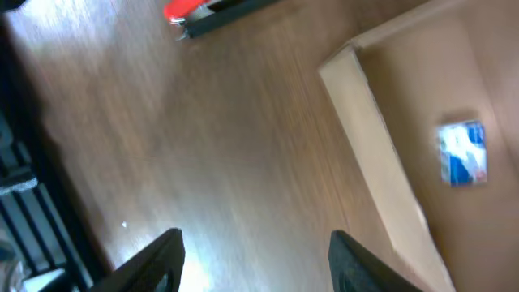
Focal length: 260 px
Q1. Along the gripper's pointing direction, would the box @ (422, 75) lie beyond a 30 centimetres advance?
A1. No.

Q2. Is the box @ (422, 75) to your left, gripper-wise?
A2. No.

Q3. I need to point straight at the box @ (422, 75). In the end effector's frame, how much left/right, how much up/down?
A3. Right 15.0 centimetres and up 3.0 centimetres.

